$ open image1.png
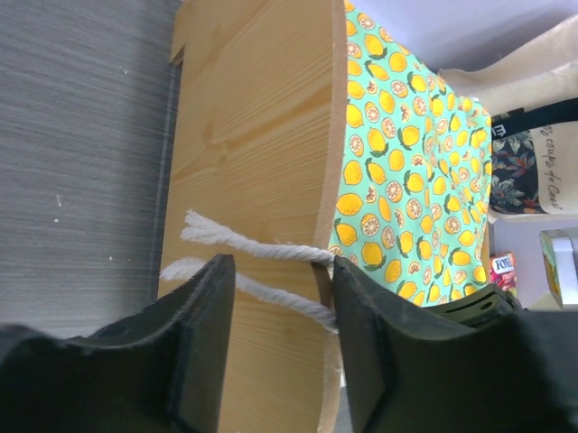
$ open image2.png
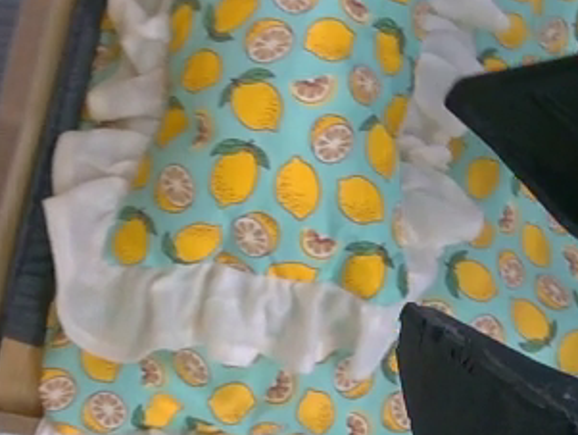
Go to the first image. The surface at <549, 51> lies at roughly 56 centimetres from the camera.
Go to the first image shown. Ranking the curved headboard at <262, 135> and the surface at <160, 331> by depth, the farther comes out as the curved headboard at <262, 135>.
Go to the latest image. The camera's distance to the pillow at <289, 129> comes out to 31 centimetres.
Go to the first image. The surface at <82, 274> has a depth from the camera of 31 centimetres.
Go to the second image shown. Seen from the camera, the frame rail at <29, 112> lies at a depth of 22 centimetres.
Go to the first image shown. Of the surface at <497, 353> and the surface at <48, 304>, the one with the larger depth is the surface at <48, 304>.
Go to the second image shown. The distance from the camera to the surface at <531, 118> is 27 centimetres.
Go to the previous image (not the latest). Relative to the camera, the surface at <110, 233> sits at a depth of 33 centimetres.
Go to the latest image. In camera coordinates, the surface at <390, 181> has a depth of 33 centimetres.
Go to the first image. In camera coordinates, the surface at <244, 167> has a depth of 21 centimetres.
